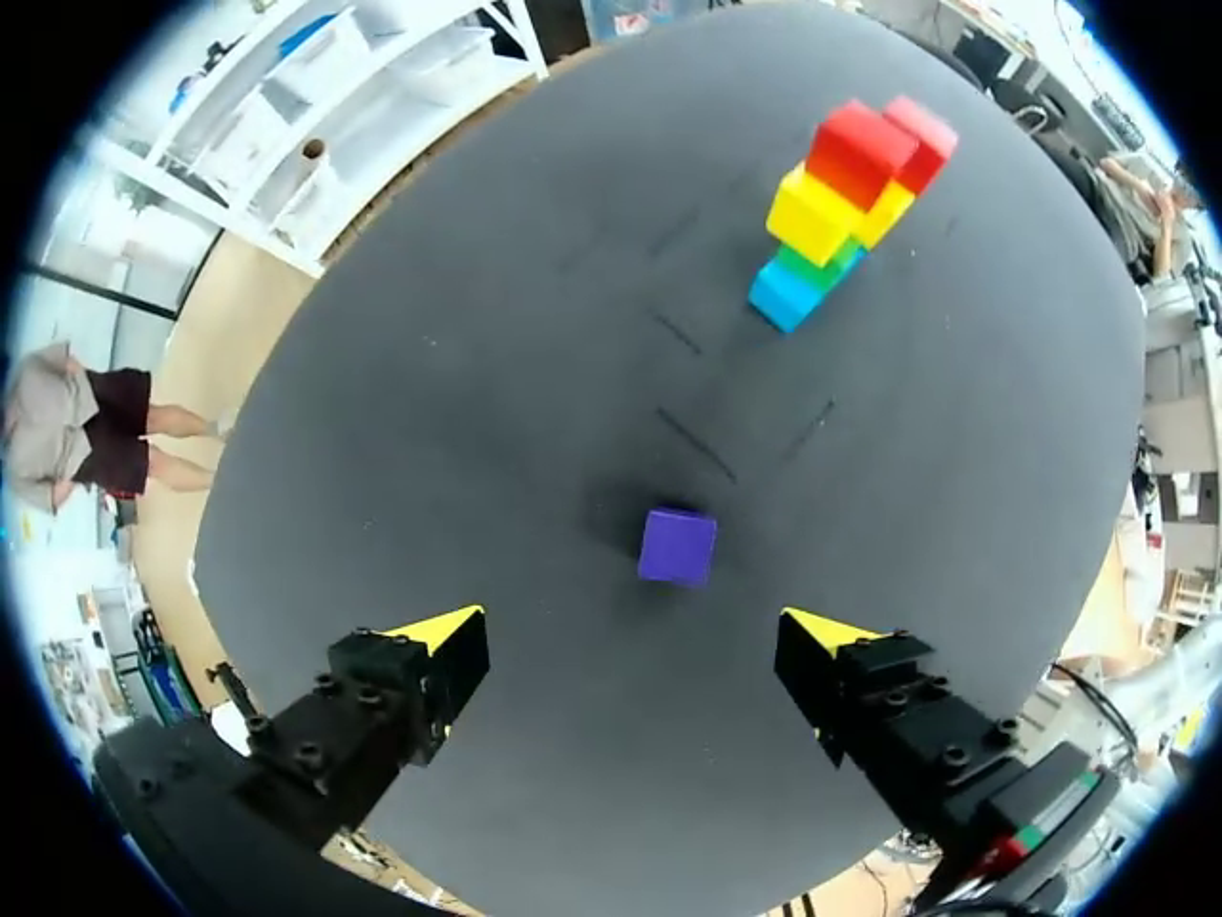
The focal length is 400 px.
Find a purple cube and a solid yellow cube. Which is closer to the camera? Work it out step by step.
Purple cube: pixel (676, 545), depth ≈ 17.1 cm
Solid yellow cube: pixel (812, 218), depth ≈ 11.9 cm
Compare the depths: 11.9 < 17.1
Closer: solid yellow cube
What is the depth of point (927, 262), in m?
0.191
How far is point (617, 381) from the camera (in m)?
0.206
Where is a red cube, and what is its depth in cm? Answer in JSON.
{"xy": [842, 157], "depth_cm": 9.3}
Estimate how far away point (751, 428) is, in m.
0.199
